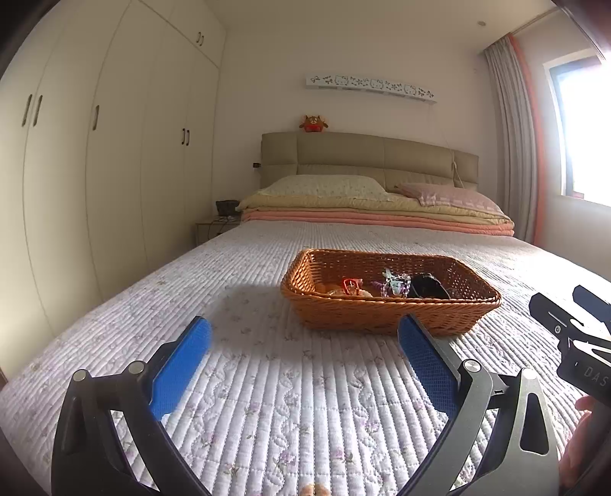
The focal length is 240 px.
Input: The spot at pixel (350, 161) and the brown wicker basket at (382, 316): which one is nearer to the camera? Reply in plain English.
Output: That's the brown wicker basket at (382, 316).
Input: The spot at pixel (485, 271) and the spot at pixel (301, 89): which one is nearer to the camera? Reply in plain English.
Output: That's the spot at pixel (485, 271).
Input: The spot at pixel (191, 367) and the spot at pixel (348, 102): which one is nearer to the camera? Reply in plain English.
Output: That's the spot at pixel (191, 367).
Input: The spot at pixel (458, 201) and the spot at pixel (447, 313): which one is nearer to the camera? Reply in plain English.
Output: That's the spot at pixel (447, 313).
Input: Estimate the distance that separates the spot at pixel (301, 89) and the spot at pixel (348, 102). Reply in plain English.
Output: Straight line: 16.7 inches.
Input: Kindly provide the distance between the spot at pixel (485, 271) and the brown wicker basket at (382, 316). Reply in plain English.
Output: My estimate is 18.3 inches.
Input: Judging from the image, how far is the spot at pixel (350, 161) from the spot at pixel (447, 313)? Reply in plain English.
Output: Around 64.7 inches.
